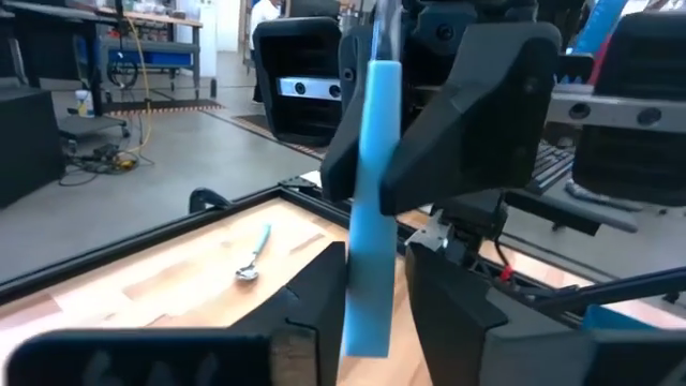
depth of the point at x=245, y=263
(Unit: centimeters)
51
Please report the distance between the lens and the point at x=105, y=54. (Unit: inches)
126
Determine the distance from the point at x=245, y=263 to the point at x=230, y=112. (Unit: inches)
187
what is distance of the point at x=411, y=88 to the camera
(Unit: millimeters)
148
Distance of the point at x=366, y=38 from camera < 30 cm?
yes
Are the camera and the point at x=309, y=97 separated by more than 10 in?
no
